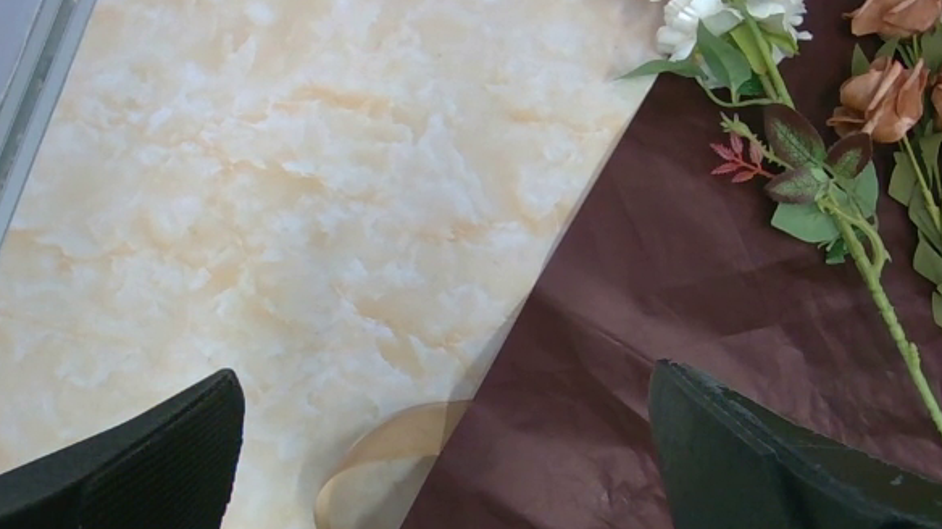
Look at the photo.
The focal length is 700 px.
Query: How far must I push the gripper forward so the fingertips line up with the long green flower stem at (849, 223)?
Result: approximately 17.2 cm
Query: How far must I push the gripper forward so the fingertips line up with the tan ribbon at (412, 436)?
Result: approximately 8.4 cm
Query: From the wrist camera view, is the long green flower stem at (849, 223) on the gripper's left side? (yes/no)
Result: no
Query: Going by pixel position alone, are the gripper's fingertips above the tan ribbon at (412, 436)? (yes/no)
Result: yes
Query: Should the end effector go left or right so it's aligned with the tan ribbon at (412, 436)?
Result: left
